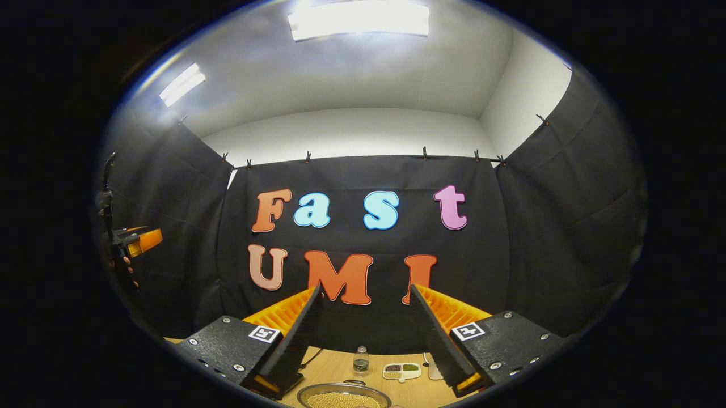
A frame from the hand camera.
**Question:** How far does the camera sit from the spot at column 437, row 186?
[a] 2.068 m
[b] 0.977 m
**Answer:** [b]

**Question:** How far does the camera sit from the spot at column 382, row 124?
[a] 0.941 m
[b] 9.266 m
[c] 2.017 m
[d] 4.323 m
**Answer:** [c]

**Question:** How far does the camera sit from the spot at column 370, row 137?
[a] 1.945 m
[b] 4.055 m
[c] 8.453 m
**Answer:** [a]

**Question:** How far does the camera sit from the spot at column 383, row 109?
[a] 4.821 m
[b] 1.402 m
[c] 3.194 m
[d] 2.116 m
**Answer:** [d]

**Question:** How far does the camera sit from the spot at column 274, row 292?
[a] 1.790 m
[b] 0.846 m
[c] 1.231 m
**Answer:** [b]

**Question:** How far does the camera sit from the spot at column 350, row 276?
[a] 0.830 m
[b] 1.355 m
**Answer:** [a]

